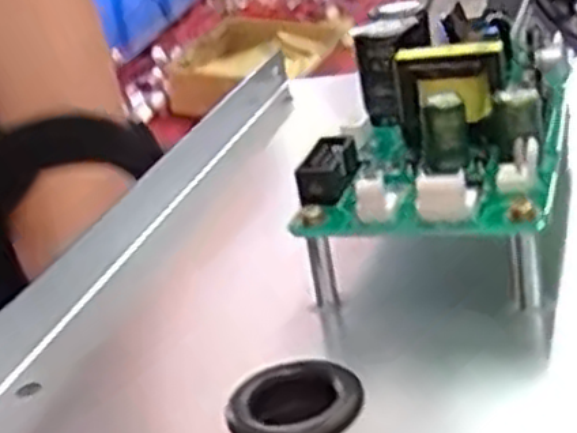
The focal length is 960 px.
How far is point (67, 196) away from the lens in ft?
1.156

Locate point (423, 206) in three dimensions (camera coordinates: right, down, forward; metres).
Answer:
(0.028, -0.002, 0.196)

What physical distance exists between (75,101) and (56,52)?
0.021 m

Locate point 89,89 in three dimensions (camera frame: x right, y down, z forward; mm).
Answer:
(-78, -50, 371)

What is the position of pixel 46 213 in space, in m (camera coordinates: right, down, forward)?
(-0.089, -0.001, 0.352)

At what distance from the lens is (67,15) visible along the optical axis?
37.2 cm

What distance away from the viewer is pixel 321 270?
0.213 meters

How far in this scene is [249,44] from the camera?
0.993 metres

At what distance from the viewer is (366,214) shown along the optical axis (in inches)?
7.92

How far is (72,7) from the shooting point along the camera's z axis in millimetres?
373

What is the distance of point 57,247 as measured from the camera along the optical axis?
0.350 m

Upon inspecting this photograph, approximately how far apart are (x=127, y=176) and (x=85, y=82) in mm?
42

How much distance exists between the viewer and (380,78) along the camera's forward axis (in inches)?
9.74

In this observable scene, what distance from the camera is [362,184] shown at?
0.654ft
